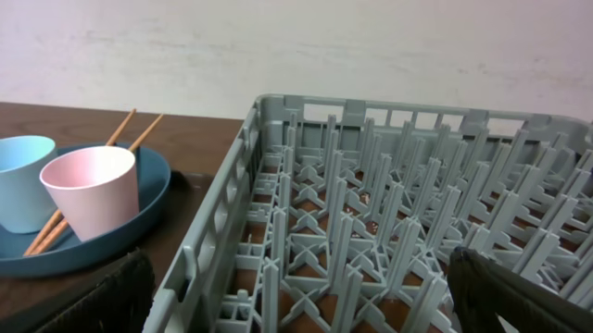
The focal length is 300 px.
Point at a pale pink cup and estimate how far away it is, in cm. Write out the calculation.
Position in the image: (79, 172)
Edge pixels: (79, 149), (114, 228)
Apparent span = √((114 - 79)² + (228 - 149)²) = 86 px
True span ≈ 8.8 cm
Depth = focal length × true span / apparent span = 300 × 8.8 / 86 = 30.7 cm
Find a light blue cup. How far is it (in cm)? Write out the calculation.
Position in the image: (28, 152)
Edge pixels: (28, 136), (28, 232)
Apparent span = 232 - 136 = 96 px
True span ≈ 10.1 cm
Depth = focal length × true span / apparent span = 300 × 10.1 / 96 = 31.6 cm
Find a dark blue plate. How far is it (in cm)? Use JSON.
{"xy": [72, 254], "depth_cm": 25.0}
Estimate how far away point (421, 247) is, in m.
0.31
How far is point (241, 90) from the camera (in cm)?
58.8
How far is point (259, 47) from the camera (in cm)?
54.7
